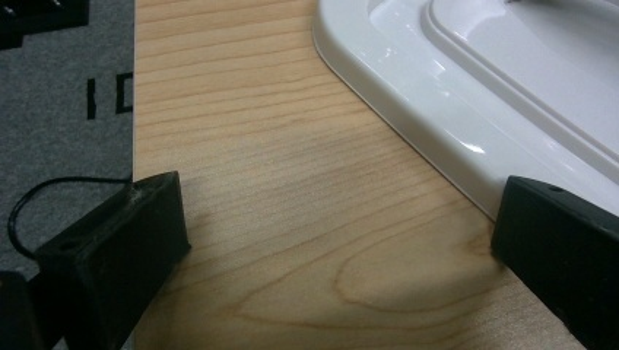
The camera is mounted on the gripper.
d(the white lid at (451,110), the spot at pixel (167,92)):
10.5 cm
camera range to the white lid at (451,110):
10.6 cm
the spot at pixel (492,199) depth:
9.8 cm
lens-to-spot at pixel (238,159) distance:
11.1 cm
